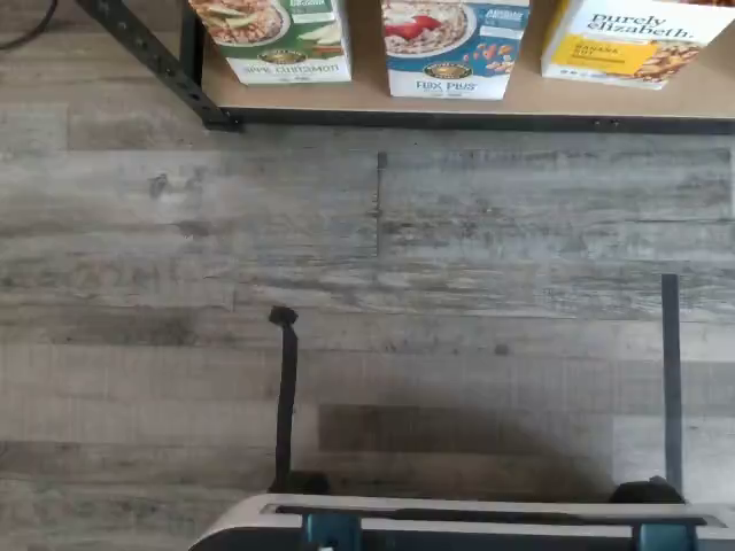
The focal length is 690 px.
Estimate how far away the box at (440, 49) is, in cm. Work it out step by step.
Real size ≈ 12.3 cm
Edges: (386, 49), (518, 49)
Apparent size = 518 - 386 = 132 px
Depth = focal length · real size / apparent size = 690 · 12.3 / 132 = 64.3 cm
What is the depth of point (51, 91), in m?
0.90
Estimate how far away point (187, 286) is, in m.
0.87
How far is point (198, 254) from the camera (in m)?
0.87
